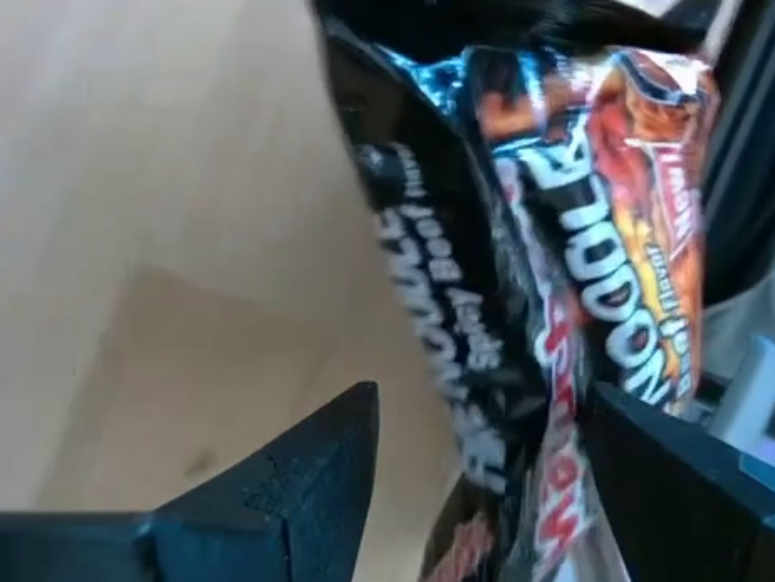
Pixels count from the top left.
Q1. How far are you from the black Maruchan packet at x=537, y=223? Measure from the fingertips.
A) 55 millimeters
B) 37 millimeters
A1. B

